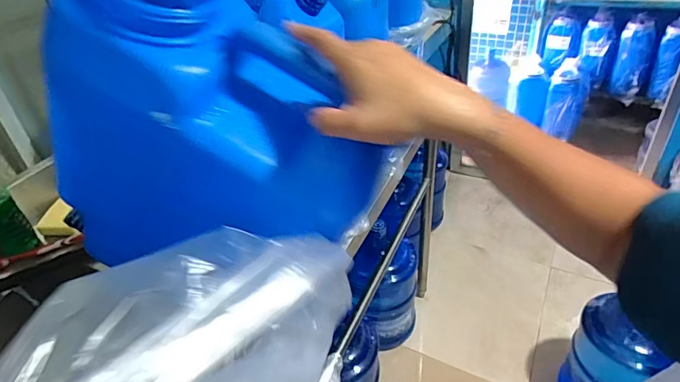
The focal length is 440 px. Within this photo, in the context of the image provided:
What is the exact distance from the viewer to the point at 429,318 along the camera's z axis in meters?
1.696

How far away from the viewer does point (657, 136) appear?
194.8 centimetres

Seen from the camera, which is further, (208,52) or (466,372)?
(466,372)

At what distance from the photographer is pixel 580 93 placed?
8.228ft

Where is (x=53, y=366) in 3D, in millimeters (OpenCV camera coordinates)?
(-139, 85, 214)

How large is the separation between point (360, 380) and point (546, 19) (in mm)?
2300

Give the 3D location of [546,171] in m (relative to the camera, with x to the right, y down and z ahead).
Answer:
(0.164, -0.015, 0.349)

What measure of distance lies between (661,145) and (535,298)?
0.922 m

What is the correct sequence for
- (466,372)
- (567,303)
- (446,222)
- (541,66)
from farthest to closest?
(541,66) → (446,222) → (567,303) → (466,372)

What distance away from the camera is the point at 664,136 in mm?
1928

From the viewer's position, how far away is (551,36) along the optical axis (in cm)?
252.5

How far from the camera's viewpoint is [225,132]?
38.3cm

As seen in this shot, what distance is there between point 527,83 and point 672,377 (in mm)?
2429

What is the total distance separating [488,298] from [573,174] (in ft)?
4.901

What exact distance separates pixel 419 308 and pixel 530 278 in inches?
18.05

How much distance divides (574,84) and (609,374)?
1850mm

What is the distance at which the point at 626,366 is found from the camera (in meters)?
1.065

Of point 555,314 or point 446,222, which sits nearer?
point 555,314

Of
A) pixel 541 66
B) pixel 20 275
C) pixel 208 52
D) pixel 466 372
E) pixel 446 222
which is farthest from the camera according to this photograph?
pixel 541 66

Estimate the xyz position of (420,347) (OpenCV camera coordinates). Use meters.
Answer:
(0.290, 0.561, 1.588)

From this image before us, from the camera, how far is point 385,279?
1394mm

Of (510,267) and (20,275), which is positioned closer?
(20,275)

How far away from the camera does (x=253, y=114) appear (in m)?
0.391
